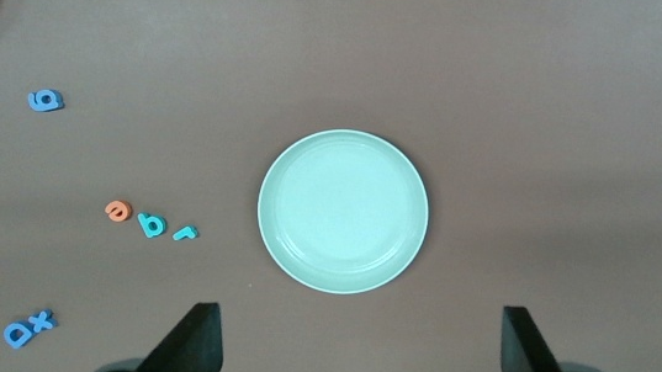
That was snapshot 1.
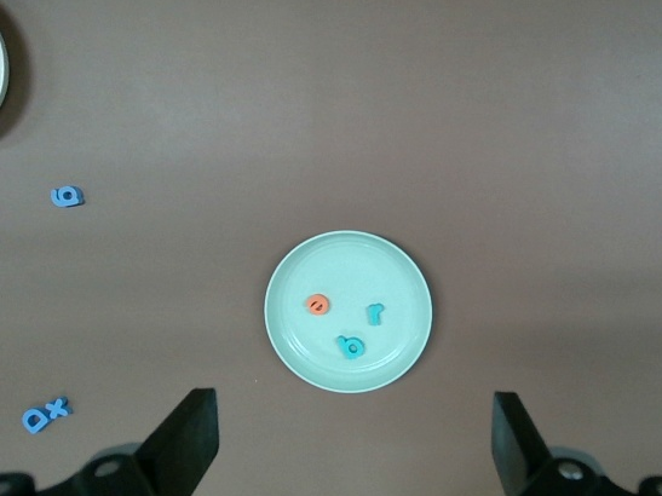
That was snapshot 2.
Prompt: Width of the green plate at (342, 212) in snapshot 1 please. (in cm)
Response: 19.9 centimetres

